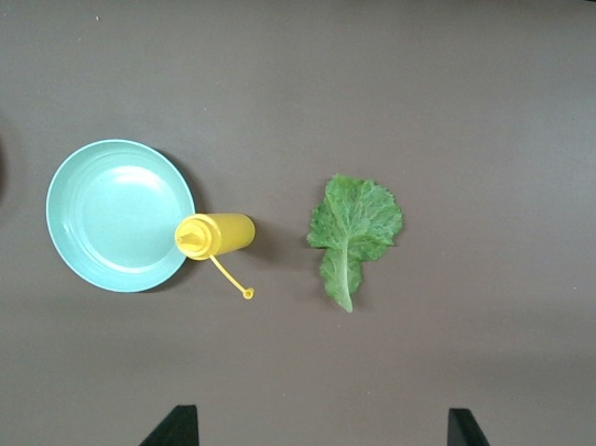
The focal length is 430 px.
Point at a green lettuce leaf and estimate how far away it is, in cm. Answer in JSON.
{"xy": [356, 221], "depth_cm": 54.8}
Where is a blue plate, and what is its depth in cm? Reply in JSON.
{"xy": [118, 199], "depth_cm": 56.7}
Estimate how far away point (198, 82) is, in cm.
55.0
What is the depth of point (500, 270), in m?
0.571
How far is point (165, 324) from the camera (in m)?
0.595
